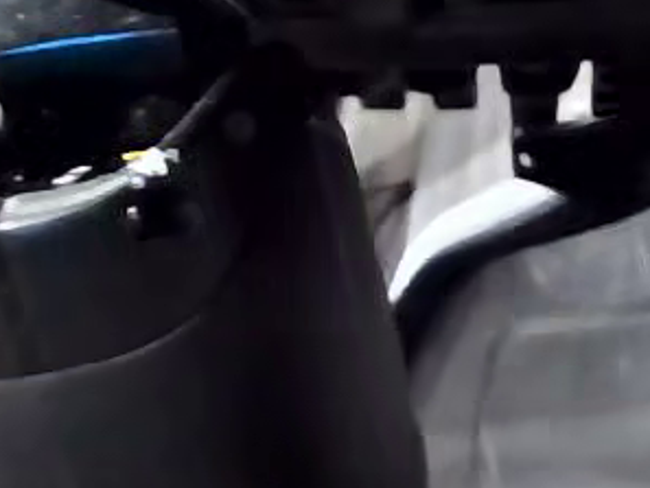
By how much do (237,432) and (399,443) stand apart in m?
0.025

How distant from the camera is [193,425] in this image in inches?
2.43

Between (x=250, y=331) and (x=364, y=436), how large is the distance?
0.070 ft

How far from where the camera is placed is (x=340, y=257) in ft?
0.229

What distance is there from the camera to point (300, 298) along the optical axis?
0.066m

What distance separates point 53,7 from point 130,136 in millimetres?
13

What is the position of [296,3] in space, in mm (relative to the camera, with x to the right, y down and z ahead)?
(-3, -23, 61)

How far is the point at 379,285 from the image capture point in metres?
0.078

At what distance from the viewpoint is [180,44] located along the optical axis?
0.192ft

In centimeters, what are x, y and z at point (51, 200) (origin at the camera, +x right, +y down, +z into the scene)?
(-2.0, -0.4, 5.4)

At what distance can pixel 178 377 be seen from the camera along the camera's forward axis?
0.060 metres

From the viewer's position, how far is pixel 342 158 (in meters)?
0.072

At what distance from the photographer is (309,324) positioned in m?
0.067

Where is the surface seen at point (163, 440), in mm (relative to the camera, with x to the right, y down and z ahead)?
(-13, 16, 61)

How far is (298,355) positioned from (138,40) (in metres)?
0.032

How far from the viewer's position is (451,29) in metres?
0.064
